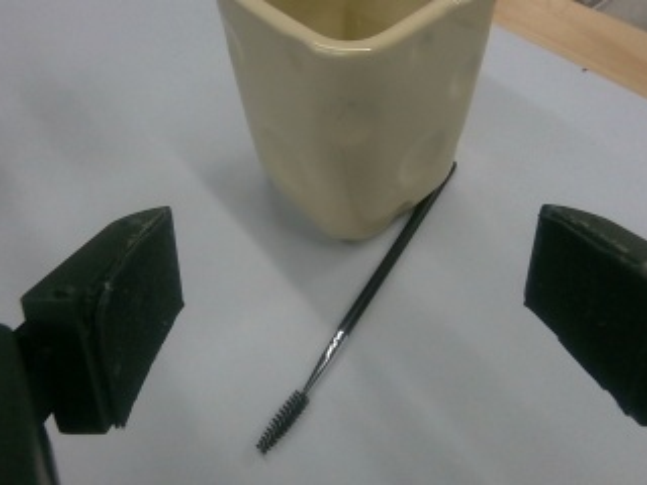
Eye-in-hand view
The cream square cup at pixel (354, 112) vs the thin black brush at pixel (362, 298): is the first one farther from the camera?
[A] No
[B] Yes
[A] No
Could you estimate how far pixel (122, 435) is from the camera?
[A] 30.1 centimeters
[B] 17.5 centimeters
[B] 17.5 centimeters
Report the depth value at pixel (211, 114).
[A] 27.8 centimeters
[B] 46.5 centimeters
[A] 27.8 centimeters
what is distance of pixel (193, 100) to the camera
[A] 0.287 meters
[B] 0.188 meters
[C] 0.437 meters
[A] 0.287 meters
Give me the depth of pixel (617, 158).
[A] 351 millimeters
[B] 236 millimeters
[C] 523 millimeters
[B] 236 millimeters
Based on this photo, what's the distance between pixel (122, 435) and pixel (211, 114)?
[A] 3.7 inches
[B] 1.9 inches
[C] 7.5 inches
[C] 7.5 inches
